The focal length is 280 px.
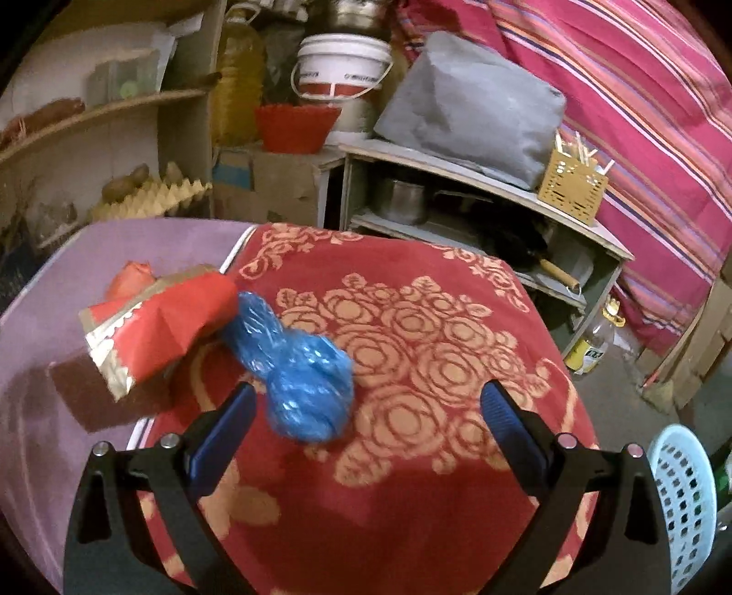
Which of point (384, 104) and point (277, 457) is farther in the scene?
point (384, 104)

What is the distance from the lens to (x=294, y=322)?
0.720 ft

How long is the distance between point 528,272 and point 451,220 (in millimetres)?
293

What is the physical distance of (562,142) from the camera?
19.12 inches

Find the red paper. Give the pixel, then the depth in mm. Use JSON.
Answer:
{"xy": [160, 325], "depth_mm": 116}

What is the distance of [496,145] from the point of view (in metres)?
0.544

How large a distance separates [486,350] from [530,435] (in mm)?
161

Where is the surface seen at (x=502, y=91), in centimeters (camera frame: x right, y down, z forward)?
(31.4, -48.6, 46.6)

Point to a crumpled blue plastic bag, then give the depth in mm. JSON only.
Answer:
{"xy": [302, 380], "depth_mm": 140}

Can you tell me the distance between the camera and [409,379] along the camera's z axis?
0.194 meters

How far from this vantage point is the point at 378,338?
222mm

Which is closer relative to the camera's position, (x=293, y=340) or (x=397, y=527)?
(x=397, y=527)

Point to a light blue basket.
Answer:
(682, 499)

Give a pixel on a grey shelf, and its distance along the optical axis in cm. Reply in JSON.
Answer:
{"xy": [481, 183], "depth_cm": 52.5}

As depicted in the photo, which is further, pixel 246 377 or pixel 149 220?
pixel 149 220

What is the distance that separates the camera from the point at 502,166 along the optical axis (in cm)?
57.1

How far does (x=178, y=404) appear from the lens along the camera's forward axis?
0.144 meters

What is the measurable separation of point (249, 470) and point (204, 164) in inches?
28.93

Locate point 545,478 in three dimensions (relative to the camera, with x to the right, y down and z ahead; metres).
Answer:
(0.051, 0.051, 0.057)

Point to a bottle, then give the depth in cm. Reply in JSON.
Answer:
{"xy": [590, 343], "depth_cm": 76.6}

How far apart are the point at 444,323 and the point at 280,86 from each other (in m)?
0.968

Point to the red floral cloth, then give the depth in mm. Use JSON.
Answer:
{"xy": [435, 348], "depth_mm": 220}

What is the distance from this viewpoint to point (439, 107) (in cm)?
56.8
